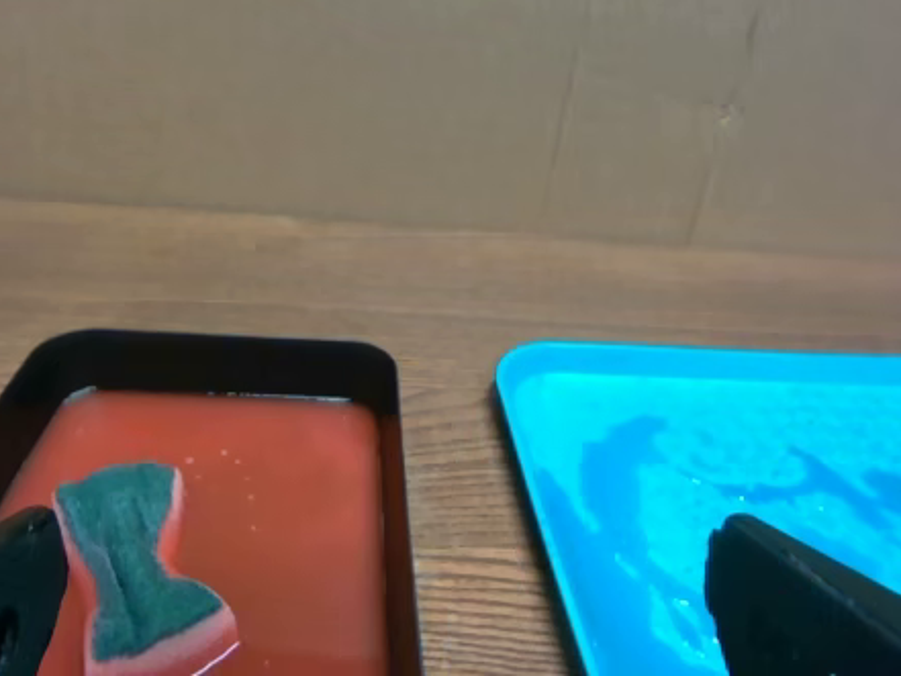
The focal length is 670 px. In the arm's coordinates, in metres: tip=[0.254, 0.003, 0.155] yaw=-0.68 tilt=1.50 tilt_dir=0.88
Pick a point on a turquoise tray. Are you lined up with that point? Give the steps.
Turquoise tray: pixel (873, 450)
Going straight down, the gripper lands: below the image
Error right in the image ≈ 0.300 m
Error up in the image ≈ 0.224 m
Image right, in the arm's axes = (cos(yaw), sin(yaw)) = (cos(-0.68), sin(-0.68)) = (0.778, -0.629)
Image up, in the arm's axes = (-sin(yaw), cos(yaw)) = (0.629, 0.778)
Move = error right × image right + error up × image up = 0.300 × (0.778, -0.629) + 0.224 × (0.629, 0.778) = (0.374, -0.014) m
Target = tip + move = (0.254, 0.003) + (0.374, -0.014) = (0.628, -0.011) m
Length of the move = √(0.374² + (-0.014)²) = 0.374 m
Lined up (within 0.02 m)? 0.374 ≥ 0.02, so no
